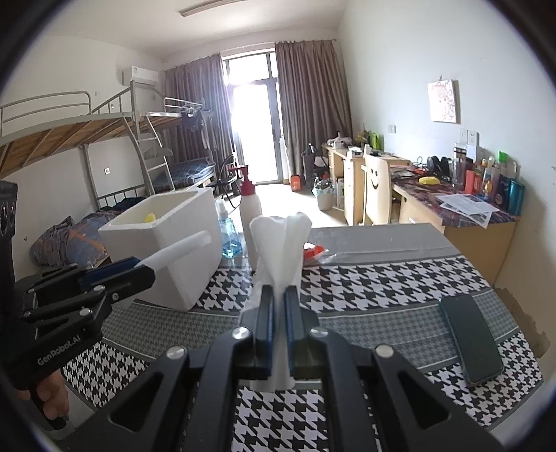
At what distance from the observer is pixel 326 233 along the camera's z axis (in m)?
0.516

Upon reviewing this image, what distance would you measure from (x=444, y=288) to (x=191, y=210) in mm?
459

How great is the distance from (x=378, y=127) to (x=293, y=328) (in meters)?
2.687

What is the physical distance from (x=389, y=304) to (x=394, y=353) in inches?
10.63

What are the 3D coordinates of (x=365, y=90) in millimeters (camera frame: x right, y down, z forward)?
(1154, -1948, 2183)

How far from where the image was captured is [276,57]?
2.695m

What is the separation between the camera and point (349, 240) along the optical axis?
472mm

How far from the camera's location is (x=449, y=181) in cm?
85.5

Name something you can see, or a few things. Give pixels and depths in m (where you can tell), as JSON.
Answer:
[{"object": "phone", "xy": [471, 338]}, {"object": "tissue", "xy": [281, 243], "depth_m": 0.134}]

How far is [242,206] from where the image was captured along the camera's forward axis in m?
0.364

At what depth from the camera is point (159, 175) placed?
122.77 inches

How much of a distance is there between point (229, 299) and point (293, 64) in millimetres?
3883

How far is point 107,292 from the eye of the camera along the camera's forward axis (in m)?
0.100

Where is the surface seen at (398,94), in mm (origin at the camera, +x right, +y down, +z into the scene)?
(1117, -1324, 1422)

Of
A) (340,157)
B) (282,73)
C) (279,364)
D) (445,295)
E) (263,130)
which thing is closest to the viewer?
(279,364)

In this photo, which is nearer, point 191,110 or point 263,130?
point 191,110

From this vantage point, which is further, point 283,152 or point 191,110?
point 283,152

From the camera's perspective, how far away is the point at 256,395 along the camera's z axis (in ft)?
0.629
